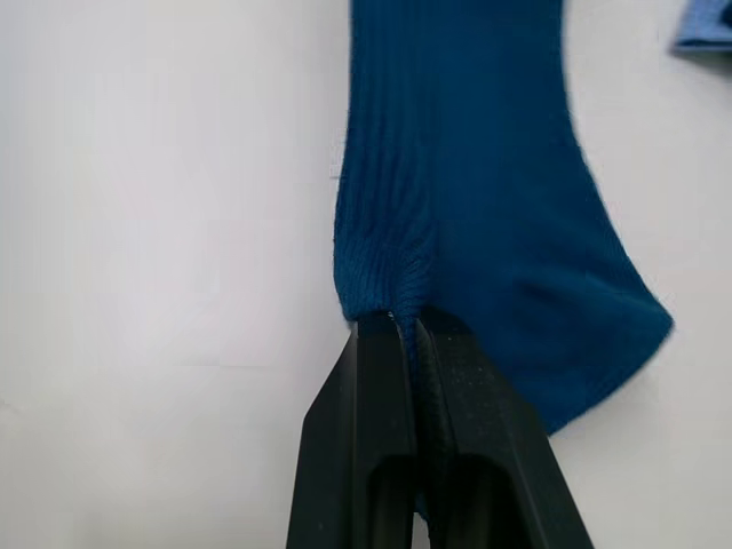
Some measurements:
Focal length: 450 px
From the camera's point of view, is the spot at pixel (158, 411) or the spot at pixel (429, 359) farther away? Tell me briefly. The farther one is the spot at pixel (158, 411).
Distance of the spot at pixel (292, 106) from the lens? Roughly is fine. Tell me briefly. 120mm or so.
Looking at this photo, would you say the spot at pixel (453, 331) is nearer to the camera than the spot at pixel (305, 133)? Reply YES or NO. YES
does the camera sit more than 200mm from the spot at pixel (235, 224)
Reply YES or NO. NO
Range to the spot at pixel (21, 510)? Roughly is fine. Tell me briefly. It's 85mm away.
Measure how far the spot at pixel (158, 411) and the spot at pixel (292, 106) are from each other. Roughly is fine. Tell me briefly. That's roughly 82mm.
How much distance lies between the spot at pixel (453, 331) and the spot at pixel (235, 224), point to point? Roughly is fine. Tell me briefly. Close to 61mm.
